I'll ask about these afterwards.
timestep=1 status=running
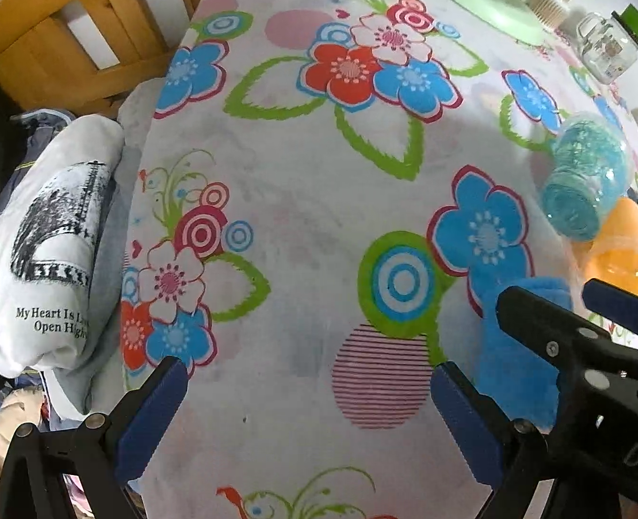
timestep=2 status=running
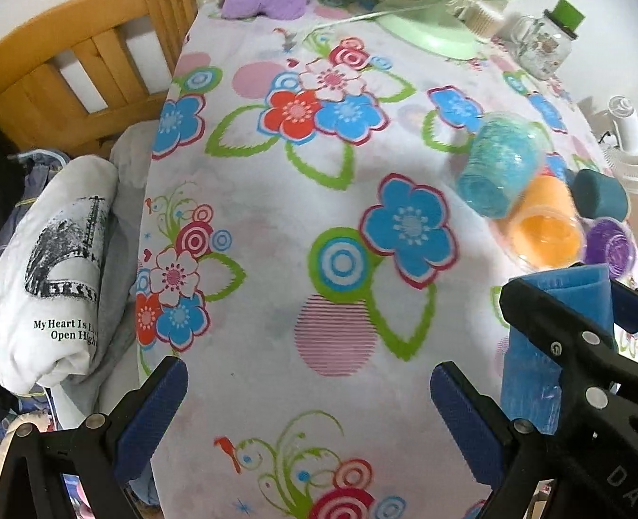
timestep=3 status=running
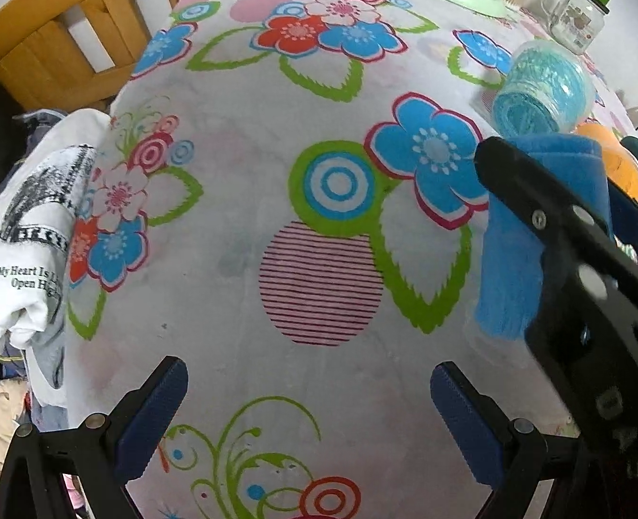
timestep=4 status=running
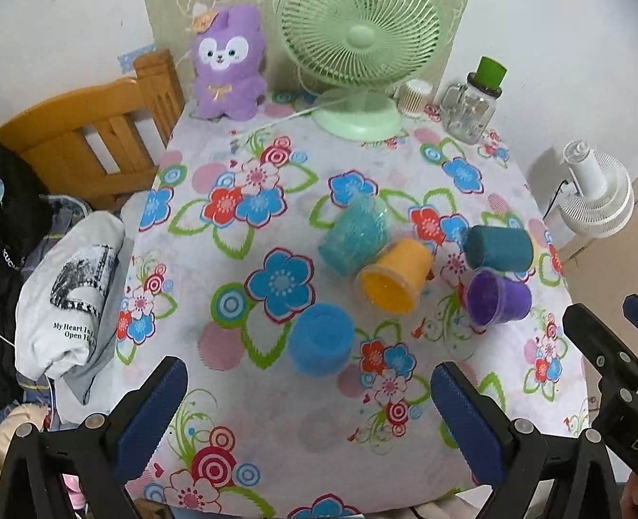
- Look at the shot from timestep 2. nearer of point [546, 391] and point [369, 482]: point [546, 391]
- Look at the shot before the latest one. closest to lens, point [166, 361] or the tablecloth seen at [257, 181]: point [166, 361]
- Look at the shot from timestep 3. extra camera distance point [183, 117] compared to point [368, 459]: 4.2 cm
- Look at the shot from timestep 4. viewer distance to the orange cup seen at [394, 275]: 29.2 cm
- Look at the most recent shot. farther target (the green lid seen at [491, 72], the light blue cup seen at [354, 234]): the green lid
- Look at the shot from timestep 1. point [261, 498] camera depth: 12.5 cm
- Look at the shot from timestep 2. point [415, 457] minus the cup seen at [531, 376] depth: 8.4 cm
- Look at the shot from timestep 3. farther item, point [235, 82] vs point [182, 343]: point [235, 82]
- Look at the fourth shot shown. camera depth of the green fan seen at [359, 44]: 29.1 cm
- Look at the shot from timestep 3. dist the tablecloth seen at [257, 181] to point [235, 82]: 8.4 cm
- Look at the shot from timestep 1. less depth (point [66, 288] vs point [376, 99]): point [376, 99]
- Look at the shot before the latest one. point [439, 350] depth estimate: 12.9 cm
